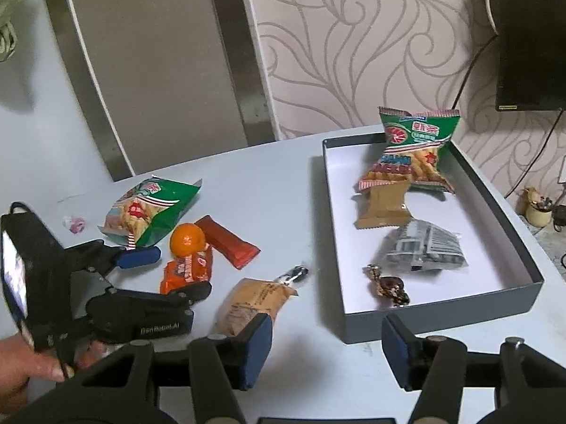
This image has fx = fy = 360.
measured depth of the green bag (centimeters) = 39.0
the silver packet at (425, 243) breadth (centimeters) = 6.5
depth to the dark box (centimeters) = 25.7
the small wrapped sweet z distance from camera (centimeters) = 34.1
measured depth of the tan packet at (253, 302) (centimeters) = 28.7
distance the candy at (390, 286) to the small wrapped sweet at (295, 274) (centimeters) = 9.4
the candy depth value (centimeters) = 30.0
